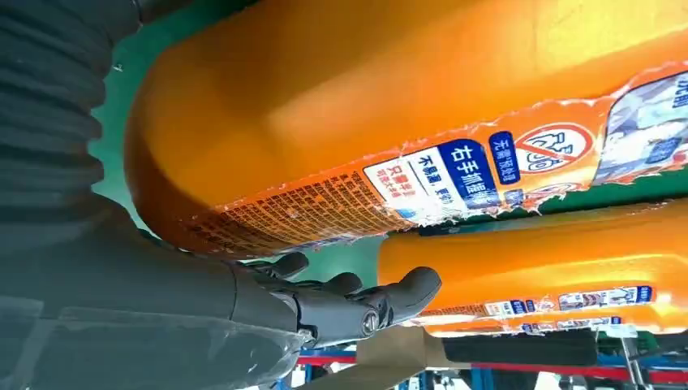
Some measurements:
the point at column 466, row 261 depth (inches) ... 10
